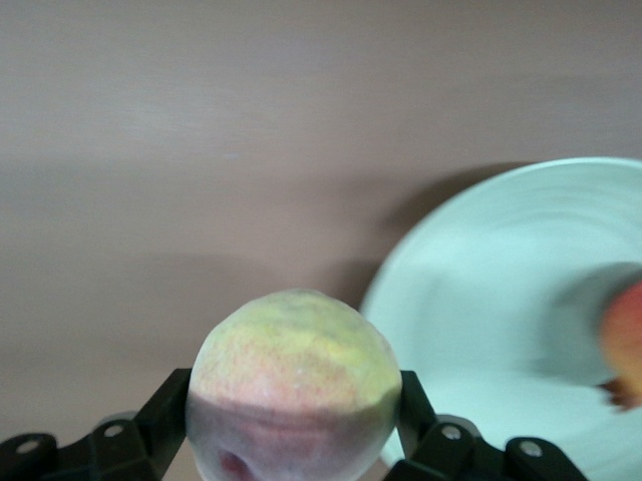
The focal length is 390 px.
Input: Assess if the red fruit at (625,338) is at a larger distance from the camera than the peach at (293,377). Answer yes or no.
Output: Yes
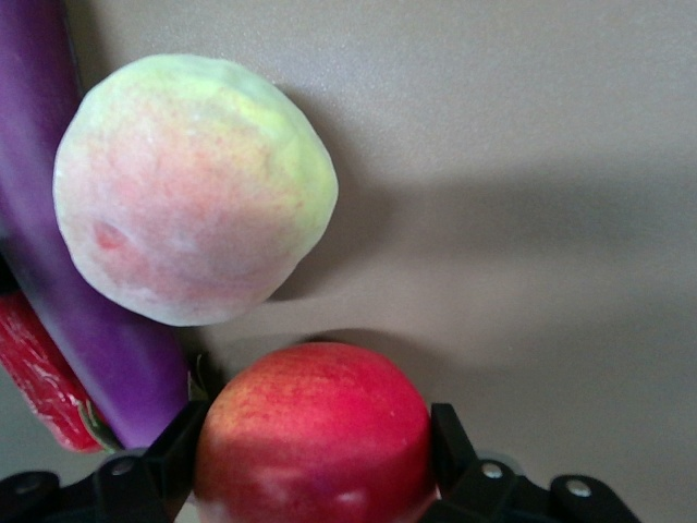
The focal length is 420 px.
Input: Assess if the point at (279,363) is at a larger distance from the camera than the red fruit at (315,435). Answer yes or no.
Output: Yes
